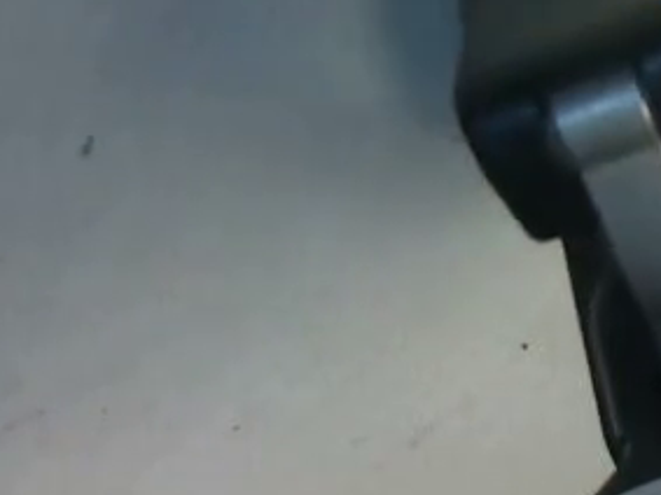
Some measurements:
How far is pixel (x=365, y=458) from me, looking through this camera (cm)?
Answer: 36.2 centimetres
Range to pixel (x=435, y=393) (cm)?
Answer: 34.9 centimetres
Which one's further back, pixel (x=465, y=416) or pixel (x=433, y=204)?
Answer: pixel (x=465, y=416)
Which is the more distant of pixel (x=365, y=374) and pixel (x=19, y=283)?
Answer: pixel (x=365, y=374)
